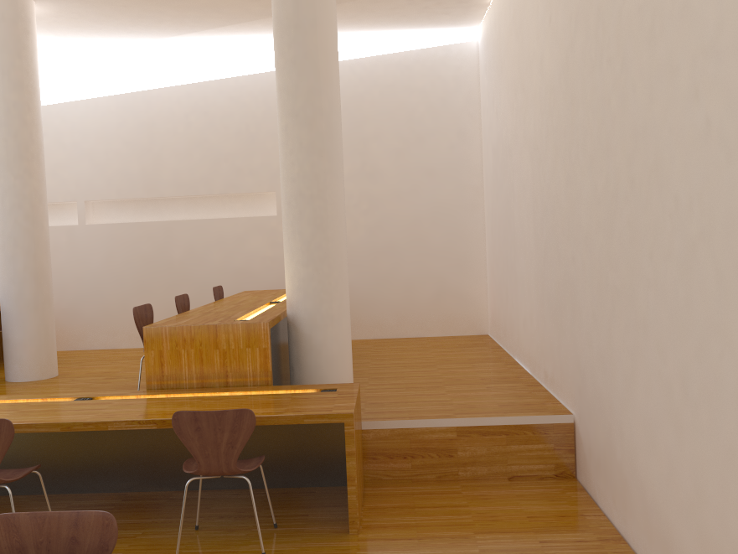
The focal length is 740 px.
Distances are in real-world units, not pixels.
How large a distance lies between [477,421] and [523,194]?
2.03 m

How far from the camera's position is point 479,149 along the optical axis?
7925 millimetres

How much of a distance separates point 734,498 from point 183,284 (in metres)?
6.58

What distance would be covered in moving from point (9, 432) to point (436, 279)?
5.25 meters

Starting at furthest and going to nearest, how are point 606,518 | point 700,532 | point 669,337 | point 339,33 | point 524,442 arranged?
1. point 339,33
2. point 524,442
3. point 606,518
4. point 669,337
5. point 700,532

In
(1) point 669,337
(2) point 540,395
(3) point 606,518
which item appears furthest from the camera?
(2) point 540,395

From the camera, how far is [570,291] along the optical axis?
14.2ft

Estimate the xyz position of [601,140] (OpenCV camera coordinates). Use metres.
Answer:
(1.12, -0.66, 3.60)

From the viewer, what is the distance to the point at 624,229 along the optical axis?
10.9 feet

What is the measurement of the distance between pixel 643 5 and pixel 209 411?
2.50 m

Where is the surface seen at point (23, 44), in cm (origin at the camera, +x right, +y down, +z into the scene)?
(-291, -196, 619)

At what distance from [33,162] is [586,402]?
4877 millimetres

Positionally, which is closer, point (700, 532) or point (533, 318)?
point (700, 532)

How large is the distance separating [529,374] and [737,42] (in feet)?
12.3

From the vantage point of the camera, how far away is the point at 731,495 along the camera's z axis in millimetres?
2367

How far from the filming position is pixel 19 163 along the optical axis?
617cm

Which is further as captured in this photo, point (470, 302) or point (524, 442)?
point (470, 302)

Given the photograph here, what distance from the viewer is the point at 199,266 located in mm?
8063

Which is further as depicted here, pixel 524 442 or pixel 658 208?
pixel 524 442

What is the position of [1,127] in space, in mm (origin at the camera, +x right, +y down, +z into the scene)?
(-3077, -1248, 6136)

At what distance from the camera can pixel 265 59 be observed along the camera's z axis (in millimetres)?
8059

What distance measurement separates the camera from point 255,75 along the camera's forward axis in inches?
313

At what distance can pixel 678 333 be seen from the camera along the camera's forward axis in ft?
9.01
